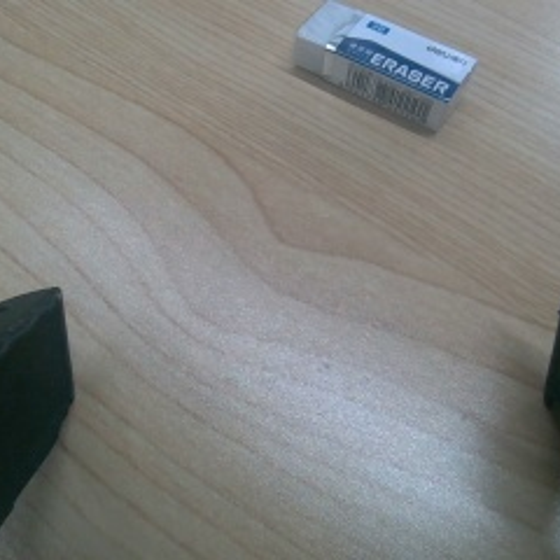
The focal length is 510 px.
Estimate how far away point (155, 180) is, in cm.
12.1
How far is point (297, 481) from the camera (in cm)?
9.1
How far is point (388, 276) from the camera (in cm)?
10.9
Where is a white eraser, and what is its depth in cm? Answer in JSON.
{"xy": [386, 64], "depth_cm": 12.2}
